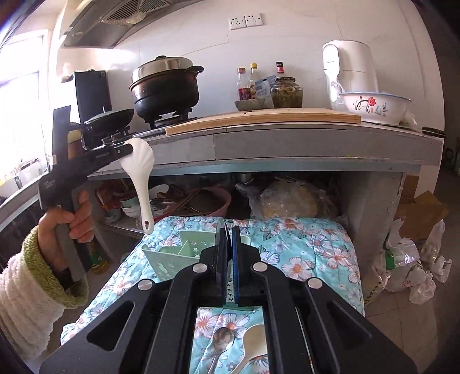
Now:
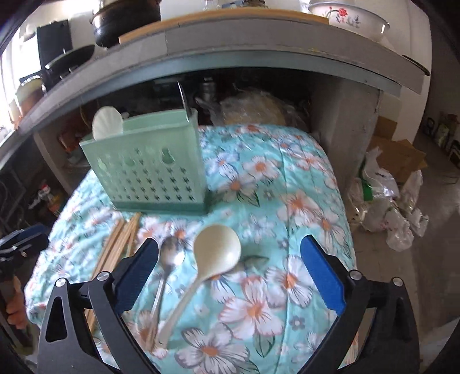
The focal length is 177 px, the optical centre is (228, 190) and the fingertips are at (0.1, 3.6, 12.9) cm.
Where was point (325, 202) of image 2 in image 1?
[347, 297]
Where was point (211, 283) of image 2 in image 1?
[254, 361]
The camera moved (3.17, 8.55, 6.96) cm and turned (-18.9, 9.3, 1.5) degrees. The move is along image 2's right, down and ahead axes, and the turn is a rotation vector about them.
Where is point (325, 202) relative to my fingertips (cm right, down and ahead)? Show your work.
In image 1: (347, 297)
Lens distortion: too large to triangulate
Depth by eye ~ 24.3 cm
Right of the camera ~ 15.1 cm
Down from the camera ~ 1.9 cm
Offset = (right, down, depth) - fingertips = (15.1, 1.9, 24.3) - (0.1, 3.6, 12.9) = (15.0, -1.7, 11.4) cm
Would the fingertips close on that exact spot? no
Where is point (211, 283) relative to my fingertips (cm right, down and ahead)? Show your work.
In image 1: (254, 361)
Lens distortion: too large to triangulate
Depth by eye ~ 18.5 cm
Right of the camera ~ -1.9 cm
Down from the camera ~ 10.8 cm
Offset = (right, down, depth) - fingertips = (-1.9, 10.8, 18.5) - (0.1, 3.6, 12.9) = (-2.0, 7.2, 5.6) cm
Would the fingertips close on that exact spot? no
